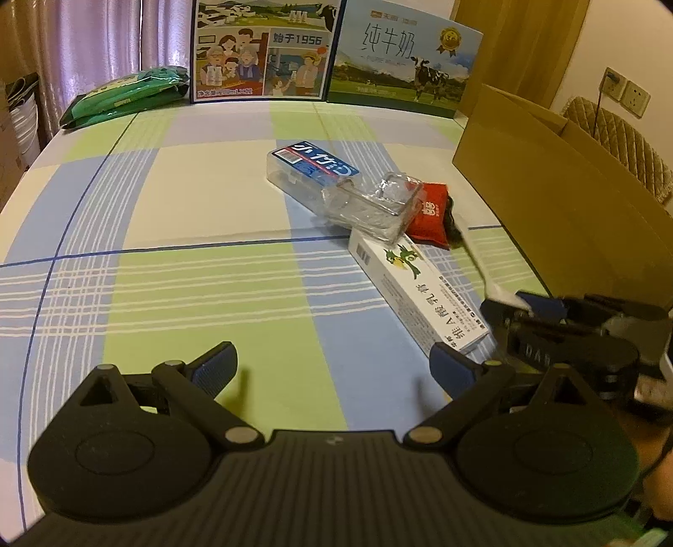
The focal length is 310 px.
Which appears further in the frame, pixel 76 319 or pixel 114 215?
pixel 114 215

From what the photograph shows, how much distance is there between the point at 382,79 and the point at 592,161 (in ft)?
1.231

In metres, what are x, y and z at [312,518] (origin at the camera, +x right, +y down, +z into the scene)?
(-0.003, 0.040, 0.039)

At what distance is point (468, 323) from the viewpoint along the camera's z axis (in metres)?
0.194

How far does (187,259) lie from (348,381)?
148mm

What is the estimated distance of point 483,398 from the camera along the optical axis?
0.237ft

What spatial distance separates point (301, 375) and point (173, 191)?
0.212m

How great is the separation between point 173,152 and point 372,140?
258 mm

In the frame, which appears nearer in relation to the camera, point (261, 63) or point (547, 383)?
point (547, 383)

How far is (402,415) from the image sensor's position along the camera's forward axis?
0.564 ft

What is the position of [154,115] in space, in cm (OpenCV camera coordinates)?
(-26.7, -22.9, 37.1)

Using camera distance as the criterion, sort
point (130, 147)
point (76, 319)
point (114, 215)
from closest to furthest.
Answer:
point (76, 319) < point (114, 215) < point (130, 147)

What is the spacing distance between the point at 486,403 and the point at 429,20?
56.0cm

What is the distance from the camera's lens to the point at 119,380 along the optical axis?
0.074 meters

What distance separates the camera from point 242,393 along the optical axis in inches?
6.54

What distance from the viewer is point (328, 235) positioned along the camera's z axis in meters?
0.266

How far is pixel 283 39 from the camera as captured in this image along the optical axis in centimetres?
37.2

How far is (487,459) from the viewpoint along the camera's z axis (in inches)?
1.90

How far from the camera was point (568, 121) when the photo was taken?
1.208ft

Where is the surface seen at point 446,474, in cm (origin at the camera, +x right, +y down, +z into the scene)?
(2.1, 3.9, 4.7)

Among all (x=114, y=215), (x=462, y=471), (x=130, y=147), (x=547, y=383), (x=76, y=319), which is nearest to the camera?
(x=462, y=471)

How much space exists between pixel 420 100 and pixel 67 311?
23.67 inches

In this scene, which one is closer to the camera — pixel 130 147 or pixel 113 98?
pixel 130 147
